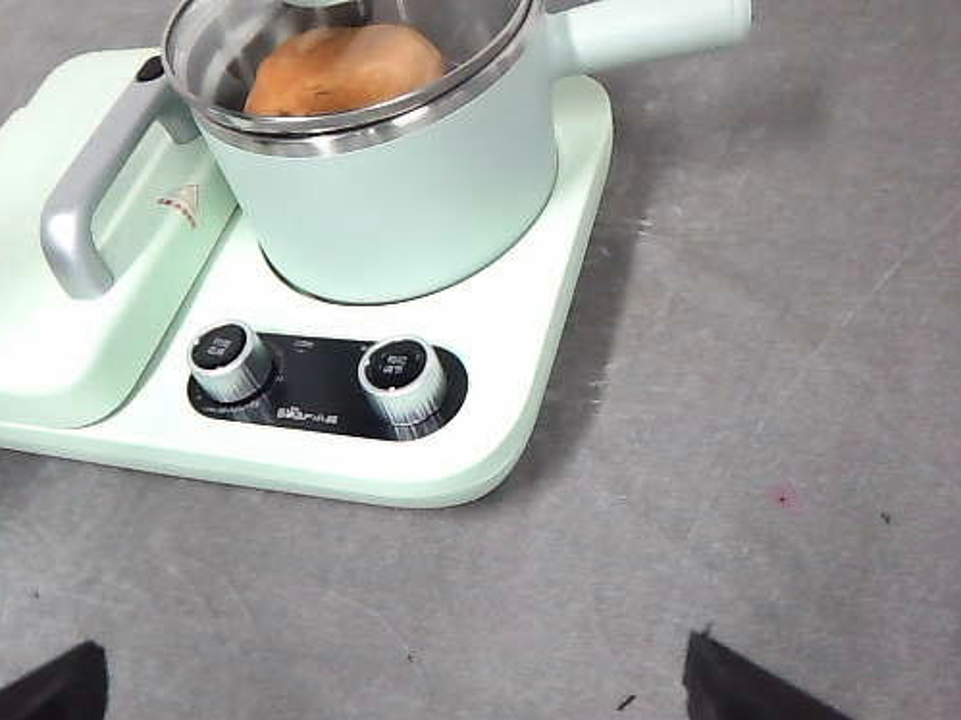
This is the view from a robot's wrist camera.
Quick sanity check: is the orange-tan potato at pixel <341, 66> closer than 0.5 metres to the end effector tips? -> Yep.
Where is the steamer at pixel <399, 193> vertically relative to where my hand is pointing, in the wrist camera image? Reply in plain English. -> You need 0.046 metres up.
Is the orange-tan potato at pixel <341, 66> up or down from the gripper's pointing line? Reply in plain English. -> The gripper should go up.
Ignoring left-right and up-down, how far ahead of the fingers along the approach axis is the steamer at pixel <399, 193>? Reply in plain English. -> Looks like 0.257 metres.
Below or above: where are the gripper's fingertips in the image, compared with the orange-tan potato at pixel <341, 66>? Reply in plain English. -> The gripper's fingertips appear below the orange-tan potato at pixel <341, 66> in the image.
